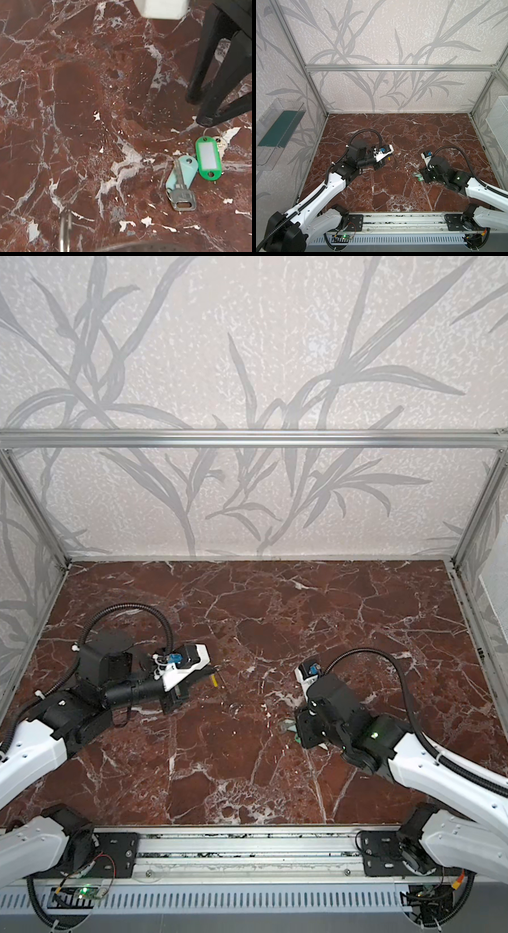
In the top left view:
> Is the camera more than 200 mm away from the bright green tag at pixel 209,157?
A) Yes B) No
A
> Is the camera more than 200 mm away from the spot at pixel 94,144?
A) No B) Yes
B
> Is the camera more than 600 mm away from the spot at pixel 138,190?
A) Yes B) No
B
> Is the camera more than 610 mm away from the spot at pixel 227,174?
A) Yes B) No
B
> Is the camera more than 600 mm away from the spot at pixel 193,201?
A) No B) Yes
A
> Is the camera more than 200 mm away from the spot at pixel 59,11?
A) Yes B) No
A
